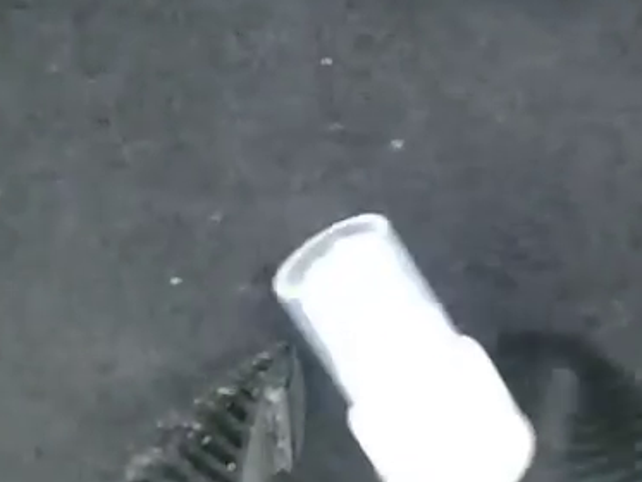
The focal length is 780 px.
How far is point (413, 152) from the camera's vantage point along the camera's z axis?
0.113 metres

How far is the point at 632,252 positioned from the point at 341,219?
0.158ft

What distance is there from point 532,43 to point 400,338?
0.161ft

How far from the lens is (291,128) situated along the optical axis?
0.111 m

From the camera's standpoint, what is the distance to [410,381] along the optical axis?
125mm

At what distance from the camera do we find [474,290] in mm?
125

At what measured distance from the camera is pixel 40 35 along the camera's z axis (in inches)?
4.15

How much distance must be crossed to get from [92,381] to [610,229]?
0.283ft

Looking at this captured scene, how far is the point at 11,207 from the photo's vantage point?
0.115m

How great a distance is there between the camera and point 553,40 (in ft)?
0.355

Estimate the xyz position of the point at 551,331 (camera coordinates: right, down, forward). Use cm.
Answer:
(3.9, 1.5, 12.9)

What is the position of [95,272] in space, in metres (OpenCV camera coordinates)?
(-0.034, 0.005, 0.120)

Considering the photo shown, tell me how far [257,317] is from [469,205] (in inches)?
1.48

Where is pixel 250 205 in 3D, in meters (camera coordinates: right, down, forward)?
(-0.010, -0.005, 0.116)

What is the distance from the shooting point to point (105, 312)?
12.3 centimetres

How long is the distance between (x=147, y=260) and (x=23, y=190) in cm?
2.0

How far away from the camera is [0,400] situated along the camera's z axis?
128 mm

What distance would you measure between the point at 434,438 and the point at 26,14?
3.38 inches
